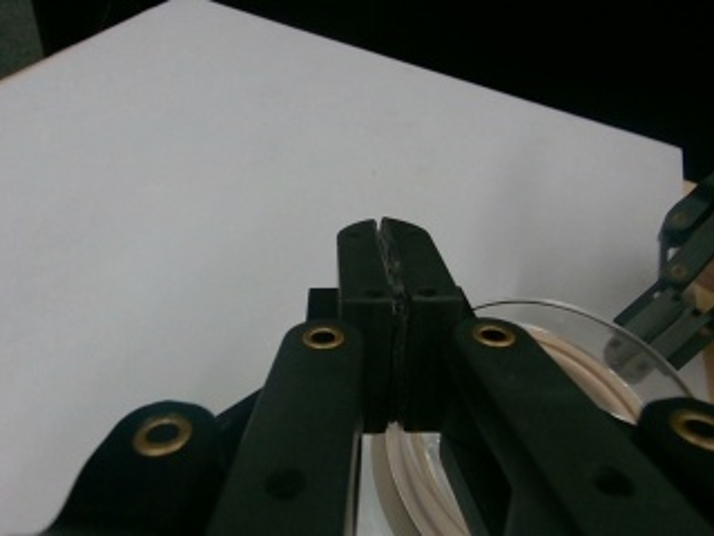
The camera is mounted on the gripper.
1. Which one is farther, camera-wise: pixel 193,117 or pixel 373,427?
Pixel 193,117.
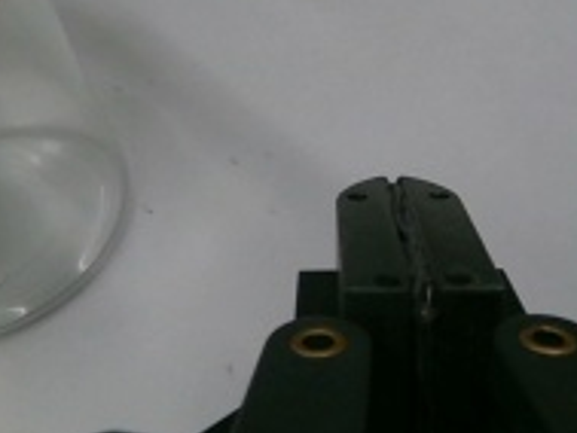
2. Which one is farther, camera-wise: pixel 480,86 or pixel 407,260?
Pixel 480,86.
